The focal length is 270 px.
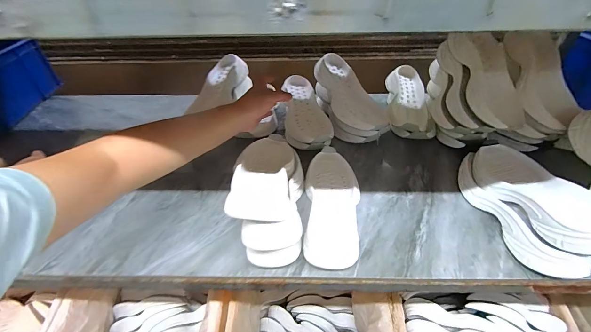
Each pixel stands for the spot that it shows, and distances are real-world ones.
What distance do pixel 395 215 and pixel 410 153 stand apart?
21.0 centimetres

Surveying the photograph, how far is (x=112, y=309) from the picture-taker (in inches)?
38.91

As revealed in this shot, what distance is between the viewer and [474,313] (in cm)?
72.0

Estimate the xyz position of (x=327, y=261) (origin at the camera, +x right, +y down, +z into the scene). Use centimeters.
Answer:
(5.2, 15.3, 44.0)

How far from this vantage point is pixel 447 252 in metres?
0.45

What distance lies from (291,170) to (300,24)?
1.061 feet

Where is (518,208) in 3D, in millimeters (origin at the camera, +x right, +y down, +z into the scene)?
(397, 76, 488)

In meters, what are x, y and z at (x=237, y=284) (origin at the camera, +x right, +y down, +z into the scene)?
(-0.093, 0.190, 0.440)

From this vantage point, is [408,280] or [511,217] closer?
[408,280]

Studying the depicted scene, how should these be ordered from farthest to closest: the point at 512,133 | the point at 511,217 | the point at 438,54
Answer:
the point at 438,54 → the point at 512,133 → the point at 511,217

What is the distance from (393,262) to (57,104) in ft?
3.65

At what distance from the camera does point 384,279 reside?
428 mm

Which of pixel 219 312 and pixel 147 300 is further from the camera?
pixel 147 300

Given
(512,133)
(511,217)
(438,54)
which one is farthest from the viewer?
(438,54)

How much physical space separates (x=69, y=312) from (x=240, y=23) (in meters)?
1.02

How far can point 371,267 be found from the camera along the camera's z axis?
434 mm

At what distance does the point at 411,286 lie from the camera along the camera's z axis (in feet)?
1.40

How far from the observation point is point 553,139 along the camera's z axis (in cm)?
58.0

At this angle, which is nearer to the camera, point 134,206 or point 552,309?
point 134,206

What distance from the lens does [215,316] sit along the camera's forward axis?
77.6 centimetres

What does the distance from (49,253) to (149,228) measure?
0.514ft

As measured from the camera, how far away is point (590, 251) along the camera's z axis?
14.50 inches

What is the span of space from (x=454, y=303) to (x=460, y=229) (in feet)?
1.32
